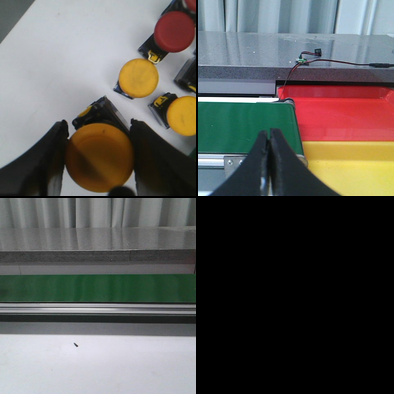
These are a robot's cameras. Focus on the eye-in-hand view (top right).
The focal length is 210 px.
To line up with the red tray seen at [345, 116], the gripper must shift right.
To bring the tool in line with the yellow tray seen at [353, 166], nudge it right.
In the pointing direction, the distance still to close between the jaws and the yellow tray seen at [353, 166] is 192 millimetres.
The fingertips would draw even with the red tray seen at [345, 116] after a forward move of 365 millimetres.
